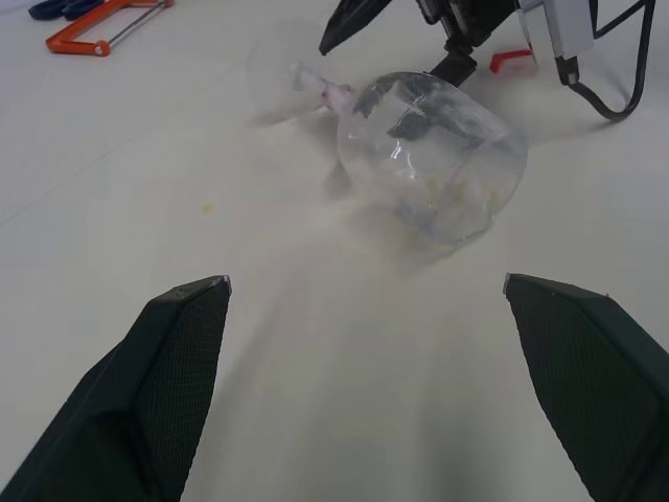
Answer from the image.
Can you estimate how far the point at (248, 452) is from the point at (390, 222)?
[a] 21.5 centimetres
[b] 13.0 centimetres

b

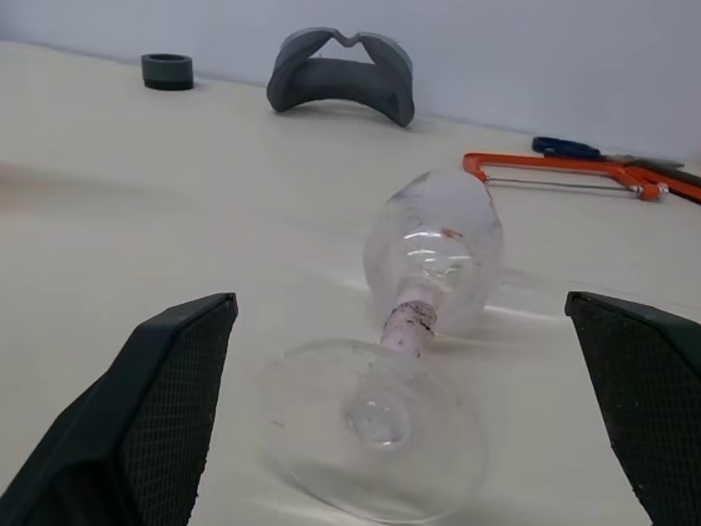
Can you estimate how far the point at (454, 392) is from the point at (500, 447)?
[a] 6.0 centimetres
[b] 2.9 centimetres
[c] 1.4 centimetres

b

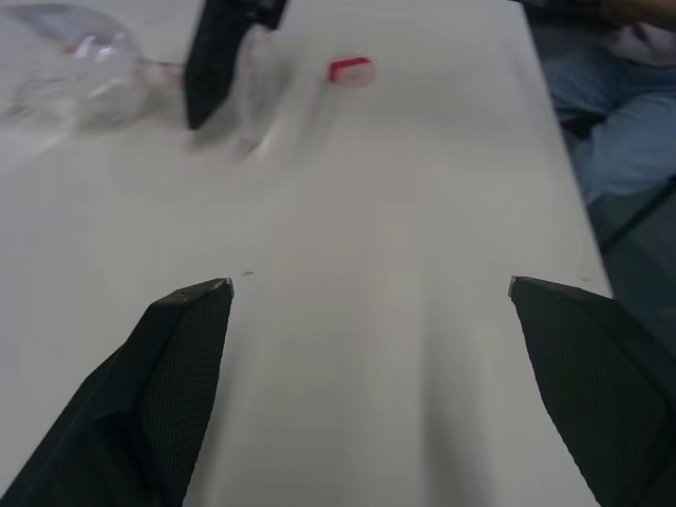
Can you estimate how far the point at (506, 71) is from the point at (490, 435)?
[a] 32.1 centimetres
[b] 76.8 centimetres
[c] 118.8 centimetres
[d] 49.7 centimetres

a

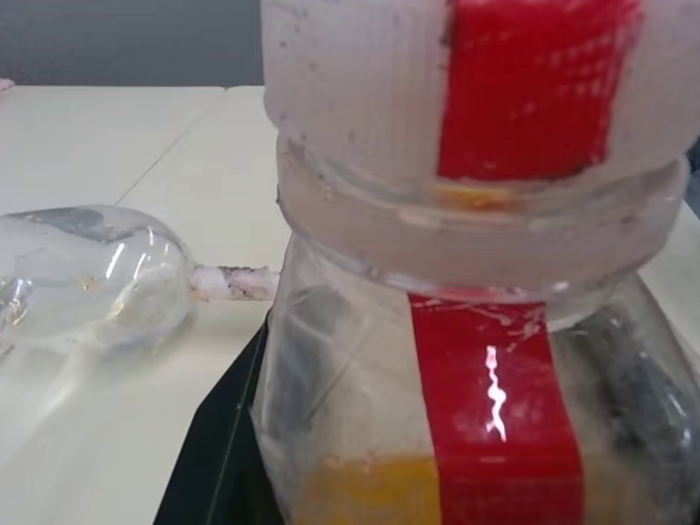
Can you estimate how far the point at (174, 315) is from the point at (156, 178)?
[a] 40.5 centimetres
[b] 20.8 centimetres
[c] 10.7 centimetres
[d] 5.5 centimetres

b

